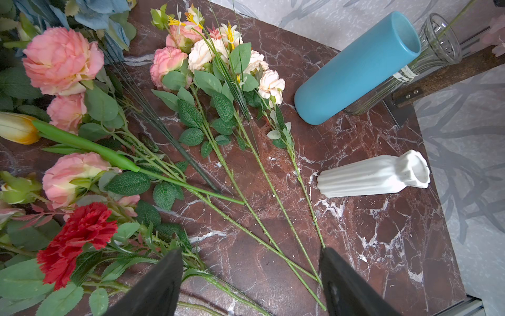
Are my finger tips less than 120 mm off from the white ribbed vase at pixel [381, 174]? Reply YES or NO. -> NO
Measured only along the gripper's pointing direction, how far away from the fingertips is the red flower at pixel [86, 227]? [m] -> 0.060
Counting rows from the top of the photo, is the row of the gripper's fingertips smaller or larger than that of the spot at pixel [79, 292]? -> smaller
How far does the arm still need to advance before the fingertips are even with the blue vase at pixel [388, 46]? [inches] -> 9.1
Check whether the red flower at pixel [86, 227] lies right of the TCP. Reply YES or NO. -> NO
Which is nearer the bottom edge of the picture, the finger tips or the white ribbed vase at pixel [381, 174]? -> the finger tips
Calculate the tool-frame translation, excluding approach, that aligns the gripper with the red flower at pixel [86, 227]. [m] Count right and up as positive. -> -0.158, -0.045
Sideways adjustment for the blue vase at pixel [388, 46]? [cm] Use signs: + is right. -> 19.8
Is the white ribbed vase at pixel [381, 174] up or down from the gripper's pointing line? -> down
